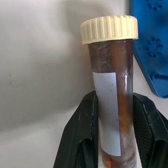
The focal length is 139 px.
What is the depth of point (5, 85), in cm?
8.5
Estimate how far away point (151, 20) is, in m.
0.105
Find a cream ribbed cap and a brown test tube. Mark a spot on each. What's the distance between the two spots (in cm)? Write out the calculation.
Cream ribbed cap: pixel (109, 28), depth ≈ 7.1 cm
Brown test tube: pixel (112, 104), depth ≈ 8.2 cm
Gap across the image ≈ 4.1 cm
Depth gap = 8.2 − 7.1 = 1.1 cm
Distance = √(gap across the image² + depth gap²) = √(4.1² + 1.1²) = 4.2 cm
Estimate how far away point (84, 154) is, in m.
0.061
